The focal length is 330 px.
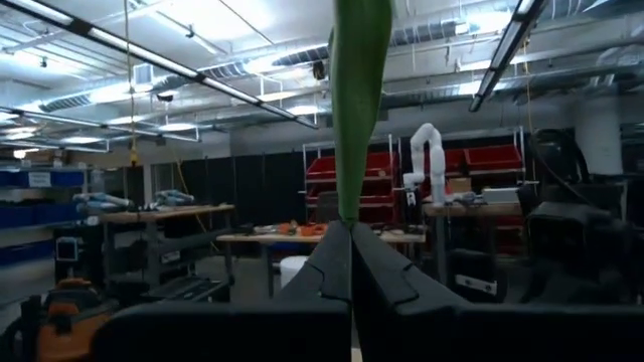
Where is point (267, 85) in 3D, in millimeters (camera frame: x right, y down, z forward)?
(-848, -1459, 4848)

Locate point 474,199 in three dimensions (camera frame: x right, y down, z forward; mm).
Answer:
(1140, 119, 2463)

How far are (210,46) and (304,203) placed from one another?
2244mm

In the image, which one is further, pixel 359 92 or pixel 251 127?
pixel 251 127

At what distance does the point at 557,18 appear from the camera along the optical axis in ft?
10.22

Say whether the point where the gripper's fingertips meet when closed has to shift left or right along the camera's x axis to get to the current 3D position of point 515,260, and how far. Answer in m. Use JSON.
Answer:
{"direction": "right", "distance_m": 0.163}

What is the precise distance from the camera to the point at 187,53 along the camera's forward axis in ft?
13.26

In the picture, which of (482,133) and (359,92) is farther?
(482,133)

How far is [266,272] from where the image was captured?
3094mm

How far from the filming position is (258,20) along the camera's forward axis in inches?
138.38

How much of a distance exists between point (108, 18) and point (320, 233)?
300.2cm

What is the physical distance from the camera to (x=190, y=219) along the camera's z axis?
150.51 inches

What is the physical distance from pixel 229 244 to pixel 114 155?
275.5cm

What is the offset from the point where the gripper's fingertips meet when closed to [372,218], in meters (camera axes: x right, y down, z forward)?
(0.519, 0.359, 3.440)

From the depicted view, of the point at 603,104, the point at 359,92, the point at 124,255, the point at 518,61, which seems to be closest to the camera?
the point at 359,92

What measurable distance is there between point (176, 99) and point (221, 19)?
2.00 meters

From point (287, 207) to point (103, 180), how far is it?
8.990 ft

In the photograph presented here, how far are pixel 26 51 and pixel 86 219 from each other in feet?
7.18

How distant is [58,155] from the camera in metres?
4.60

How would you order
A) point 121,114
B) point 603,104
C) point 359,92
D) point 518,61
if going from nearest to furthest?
1. point 359,92
2. point 518,61
3. point 603,104
4. point 121,114

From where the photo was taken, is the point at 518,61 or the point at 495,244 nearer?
the point at 495,244

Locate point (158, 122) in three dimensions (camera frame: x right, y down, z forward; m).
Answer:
(-2.708, -1.011, 5.301)

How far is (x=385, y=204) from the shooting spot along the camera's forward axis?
3548 mm

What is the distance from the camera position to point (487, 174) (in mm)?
3585

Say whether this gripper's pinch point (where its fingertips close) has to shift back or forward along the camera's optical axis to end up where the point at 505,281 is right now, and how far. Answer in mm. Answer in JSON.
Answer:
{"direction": "forward", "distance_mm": 168}

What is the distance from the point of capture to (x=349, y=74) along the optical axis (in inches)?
4.06

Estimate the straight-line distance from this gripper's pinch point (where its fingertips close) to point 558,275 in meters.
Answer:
0.24
